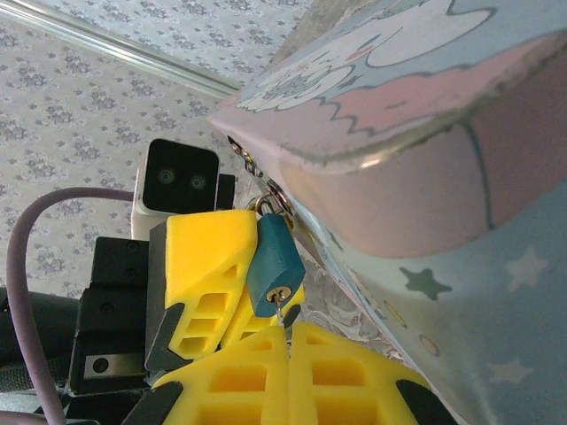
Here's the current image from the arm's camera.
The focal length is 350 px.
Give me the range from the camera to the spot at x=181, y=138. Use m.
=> Close to 0.787m.
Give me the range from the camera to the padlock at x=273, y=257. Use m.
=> Close to 0.107m.
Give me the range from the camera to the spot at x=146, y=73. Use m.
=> Close to 0.774m.
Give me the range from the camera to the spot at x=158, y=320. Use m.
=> Close to 0.118m.
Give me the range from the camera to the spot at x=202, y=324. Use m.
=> Close to 0.125m.
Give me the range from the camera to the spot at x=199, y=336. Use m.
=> Close to 0.127m.
